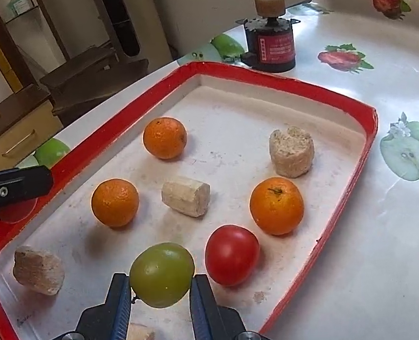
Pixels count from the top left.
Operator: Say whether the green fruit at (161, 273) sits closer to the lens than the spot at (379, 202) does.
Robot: Yes.
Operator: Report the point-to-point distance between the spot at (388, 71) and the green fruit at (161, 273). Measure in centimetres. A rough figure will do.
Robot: It's about 36 centimeters.
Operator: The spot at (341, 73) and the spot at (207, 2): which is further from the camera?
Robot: Probably the spot at (207, 2).
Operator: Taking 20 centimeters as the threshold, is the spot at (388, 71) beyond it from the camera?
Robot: Yes.
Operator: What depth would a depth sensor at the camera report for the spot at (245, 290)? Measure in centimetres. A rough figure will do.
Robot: 17 centimeters or so.
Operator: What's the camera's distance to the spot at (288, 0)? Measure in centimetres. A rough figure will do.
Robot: I'd say 130 centimeters.
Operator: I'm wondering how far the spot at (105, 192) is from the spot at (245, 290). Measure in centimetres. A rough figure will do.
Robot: It comes to 11 centimeters.
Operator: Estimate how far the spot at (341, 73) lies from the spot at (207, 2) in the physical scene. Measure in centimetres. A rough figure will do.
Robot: It's about 162 centimeters.
